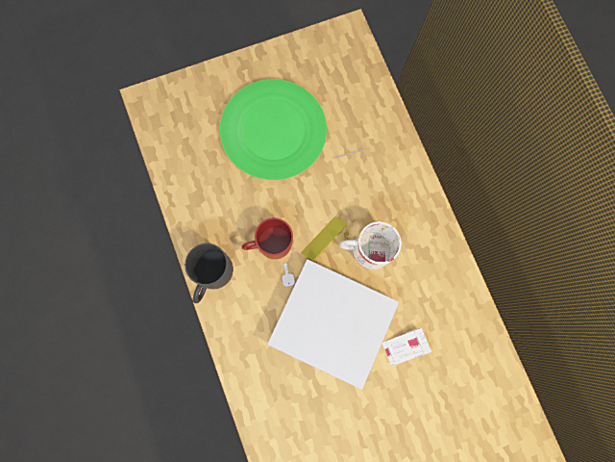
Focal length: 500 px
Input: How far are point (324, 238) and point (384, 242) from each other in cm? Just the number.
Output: 13.3
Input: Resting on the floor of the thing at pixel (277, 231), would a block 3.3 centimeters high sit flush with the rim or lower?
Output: Yes
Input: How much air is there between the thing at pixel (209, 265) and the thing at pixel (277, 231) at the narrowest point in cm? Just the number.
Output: 3.2
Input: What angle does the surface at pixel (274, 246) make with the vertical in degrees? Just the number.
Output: 90
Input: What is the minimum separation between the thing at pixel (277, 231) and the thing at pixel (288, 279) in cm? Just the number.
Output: 1.3
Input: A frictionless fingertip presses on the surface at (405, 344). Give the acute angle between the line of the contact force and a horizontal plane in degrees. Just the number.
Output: 66
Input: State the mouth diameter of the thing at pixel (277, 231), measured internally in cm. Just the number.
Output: 7.1
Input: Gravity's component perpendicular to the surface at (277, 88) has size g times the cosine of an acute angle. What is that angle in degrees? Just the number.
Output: 9
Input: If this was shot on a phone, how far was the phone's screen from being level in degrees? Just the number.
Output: 11
